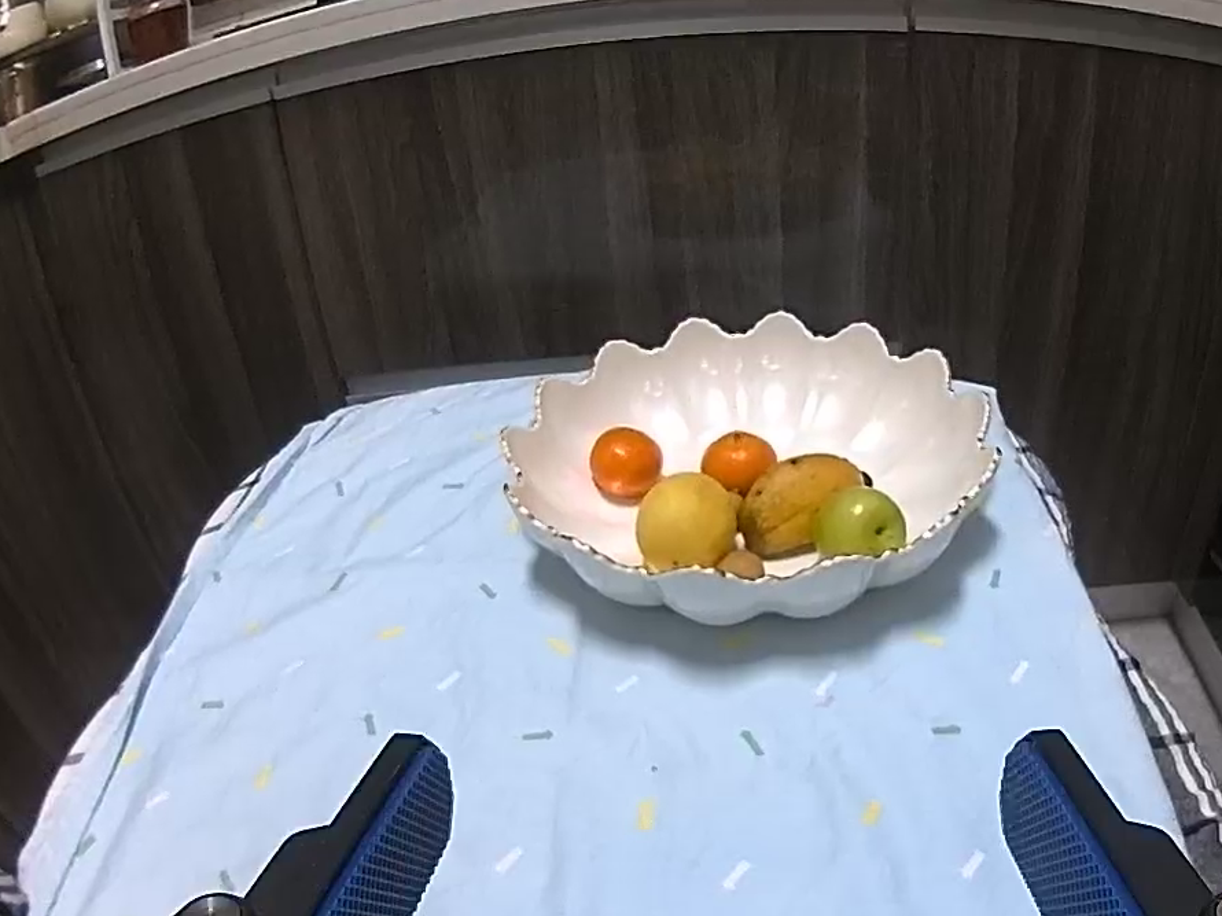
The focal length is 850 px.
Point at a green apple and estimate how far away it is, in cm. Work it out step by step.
Pixel: (861, 522)
Edge pixels: (814, 521), (904, 521)
Span in pixels = 904 − 814 = 90 px
Physical span ≈ 4.6 cm
Distance from the camera = focal length × physical span / span in pixels = 850 × 4.6 / 90 = 43.4 cm
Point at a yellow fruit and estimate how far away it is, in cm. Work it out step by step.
Pixel: (687, 522)
Edge pixels: (635, 523), (736, 523)
Span in pixels = 736 − 635 = 101 px
Physical span ≈ 5.3 cm
Distance from the camera = focal length × physical span / span in pixels = 850 × 5.3 / 101 = 44.6 cm
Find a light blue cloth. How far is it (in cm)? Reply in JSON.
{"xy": [659, 831], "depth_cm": 33.7}
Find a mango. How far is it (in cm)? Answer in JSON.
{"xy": [797, 501], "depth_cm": 45.7}
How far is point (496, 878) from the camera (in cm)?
31.7
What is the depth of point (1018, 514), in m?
0.483
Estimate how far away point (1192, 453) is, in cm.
88.5
